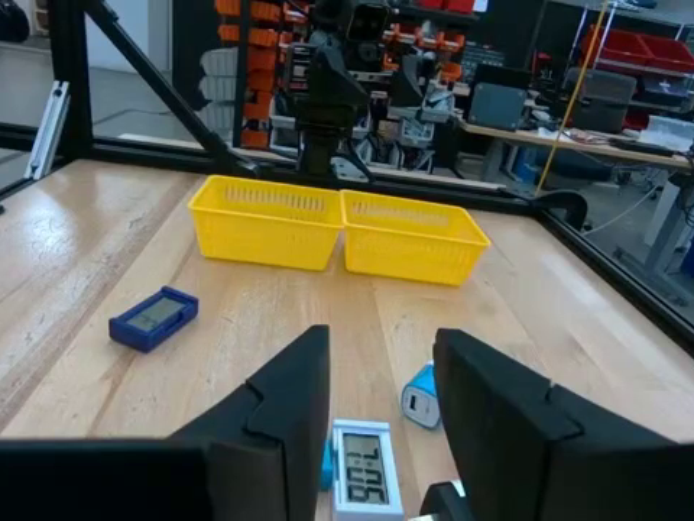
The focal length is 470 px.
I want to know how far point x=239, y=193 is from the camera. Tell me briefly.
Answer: 545 millimeters, roughly.
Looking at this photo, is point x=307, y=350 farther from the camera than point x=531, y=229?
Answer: Nope
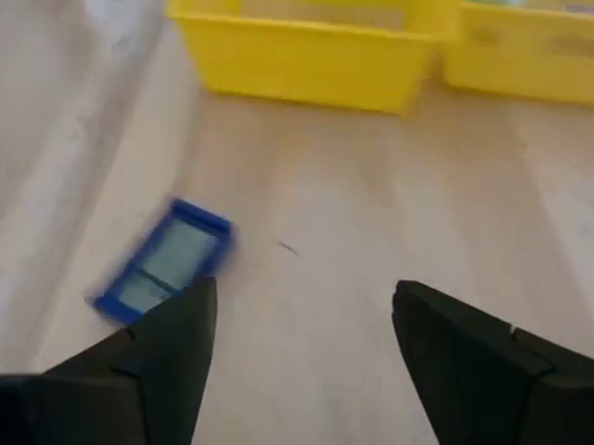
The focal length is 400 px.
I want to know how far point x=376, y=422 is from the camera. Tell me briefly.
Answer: 149 millimeters, roughly.
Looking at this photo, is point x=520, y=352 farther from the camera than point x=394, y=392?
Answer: Nope
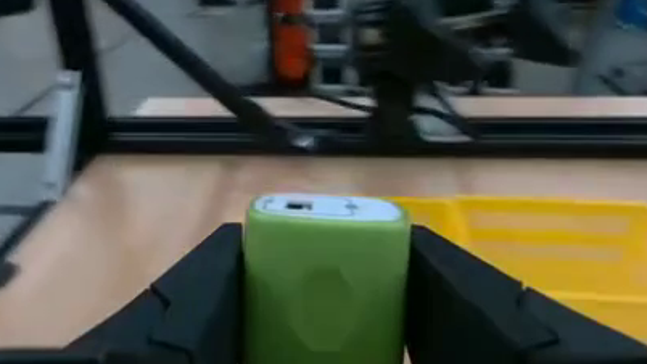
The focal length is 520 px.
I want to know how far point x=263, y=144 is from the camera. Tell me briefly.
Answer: 601 millimeters, roughly.
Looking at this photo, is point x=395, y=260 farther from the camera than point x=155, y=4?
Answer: Nope
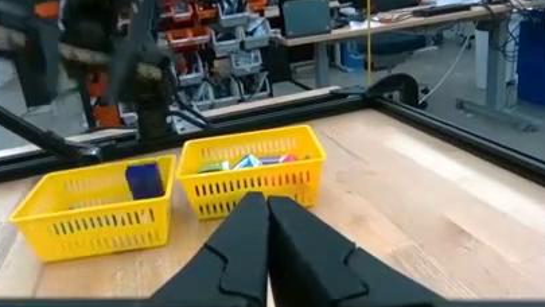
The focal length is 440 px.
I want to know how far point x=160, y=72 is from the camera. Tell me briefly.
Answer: 483 millimeters, roughly.
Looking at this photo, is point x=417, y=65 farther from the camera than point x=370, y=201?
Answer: Yep
